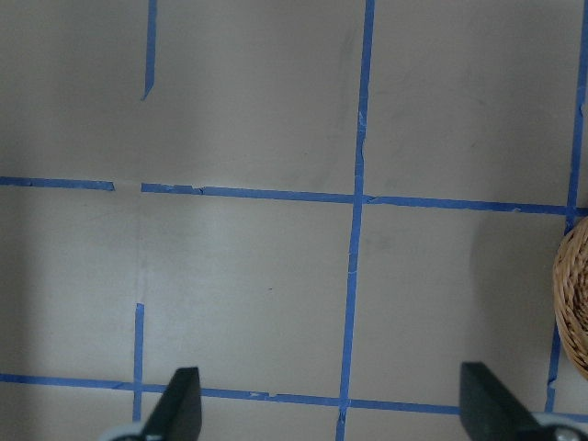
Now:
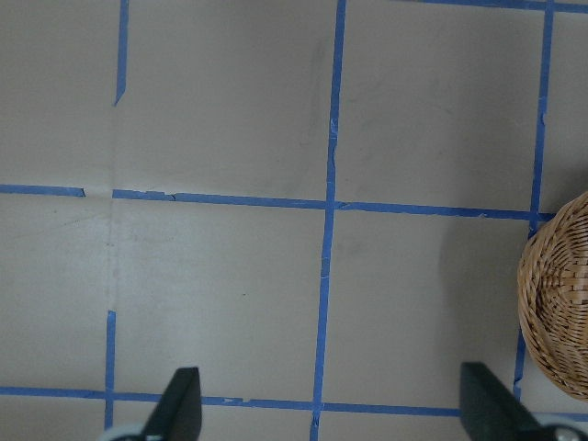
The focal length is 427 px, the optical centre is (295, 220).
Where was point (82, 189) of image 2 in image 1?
[111, 183]
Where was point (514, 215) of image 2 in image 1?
[550, 210]
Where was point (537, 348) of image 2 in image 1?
[574, 348]
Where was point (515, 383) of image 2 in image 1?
[549, 384]
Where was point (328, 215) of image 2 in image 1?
[356, 209]
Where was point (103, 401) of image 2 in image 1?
[131, 392]
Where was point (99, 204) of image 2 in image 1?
[128, 198]
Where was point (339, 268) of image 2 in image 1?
[367, 263]
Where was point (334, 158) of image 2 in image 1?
[363, 151]
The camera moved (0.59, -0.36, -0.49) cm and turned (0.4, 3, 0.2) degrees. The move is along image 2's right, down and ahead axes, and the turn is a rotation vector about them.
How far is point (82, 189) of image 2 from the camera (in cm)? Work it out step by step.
Same point in image 1: (111, 183)
Lens distortion: small
Without the rotation = (111, 183) rotated by (-0.4, -3, -0.2) degrees = (84, 186)
Shift in y = 186 - 189 = -3 px, too small to triangulate
Depth by eye ≈ 49.0 cm
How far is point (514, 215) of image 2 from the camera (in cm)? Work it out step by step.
Same point in image 1: (550, 210)
Lens distortion: small
Without the rotation = (550, 210) rotated by (-0.4, -3, -0.2) degrees = (520, 212)
Shift in x = 520 - 514 = 6 px, too small to triangulate
Depth by eye ≈ 49.5 cm
